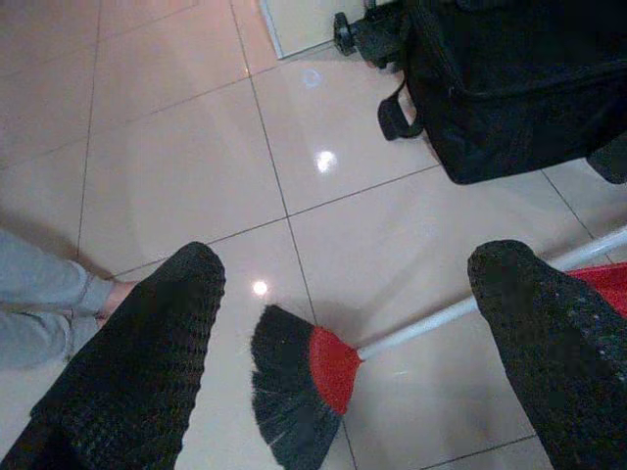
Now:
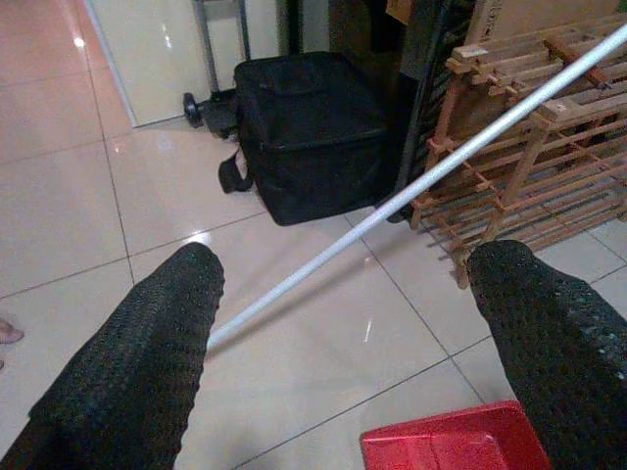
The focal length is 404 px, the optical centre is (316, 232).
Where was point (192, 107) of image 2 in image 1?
[345, 30]
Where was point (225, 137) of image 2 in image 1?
[383, 66]
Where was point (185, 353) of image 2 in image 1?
on the gripper
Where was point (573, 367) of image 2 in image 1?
on the gripper
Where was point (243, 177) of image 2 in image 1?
[409, 121]
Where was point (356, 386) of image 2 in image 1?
hidden
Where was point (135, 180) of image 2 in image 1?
[286, 124]
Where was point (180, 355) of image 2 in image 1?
on the gripper
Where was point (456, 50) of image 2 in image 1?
out of view
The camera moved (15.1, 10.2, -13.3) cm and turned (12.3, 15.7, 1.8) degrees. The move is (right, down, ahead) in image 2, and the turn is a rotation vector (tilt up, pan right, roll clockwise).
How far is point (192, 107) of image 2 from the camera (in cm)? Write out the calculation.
Match in image 1: (345, 30)
Lens distortion: small
With the camera's turn undone = (345, 30) rotated by (-12.3, -15.7, -1.8) degrees = (230, 128)
Parallax in x = 230 - 192 = 38 px
Pixels from centre = 230 - 316 = -86 px
Depth = (focal length * move right - pixels from centre * move ahead) / parallax = (404 * 15.1 - (-86) * (-13.3)) / 38 = (6100.4 - 1143.8) / 38 = 4956.6 / 38 = 130.4 cm
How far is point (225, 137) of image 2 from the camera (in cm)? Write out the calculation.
Match in image 1: (383, 66)
Lens distortion: small
With the camera's turn undone = (383, 66) rotated by (-12.3, -15.7, -1.8) degrees = (267, 161)
Parallax in x = 267 - 225 = 42 px
Pixels from centre = 267 - 316 = -49 px
Depth = (focal length * move right - pixels from centre * move ahead) / parallax = (404 * 15.1 - (-49) * (-13.3)) / 42 = (6100.4 - 651.7) / 42 = 5448.7 / 42 = 129.7 cm
